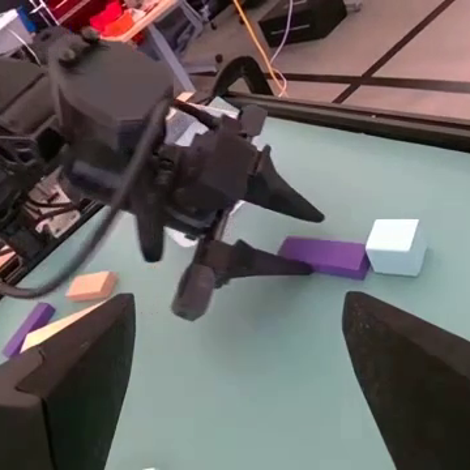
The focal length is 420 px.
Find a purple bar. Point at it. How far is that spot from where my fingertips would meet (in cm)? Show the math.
Where the fingertips would meet: pixel (236, 309), depth ≈ 10.9 cm
Purple bar: pixel (338, 259), depth ≈ 32.4 cm
Ahead = object depth - fingertip depth = 32.4 - 10.9 = 21.5 cm
Right of the fingertips ≈ 9.9 cm
Down from the fingertips ≈ -0.2 cm
Distance = √(ahead² + right² + down²) = √(21.5² + 9.9² + (-0.2)²) = 23.7 cm
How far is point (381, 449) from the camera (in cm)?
23.3
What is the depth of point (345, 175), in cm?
40.6
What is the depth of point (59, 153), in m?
0.309
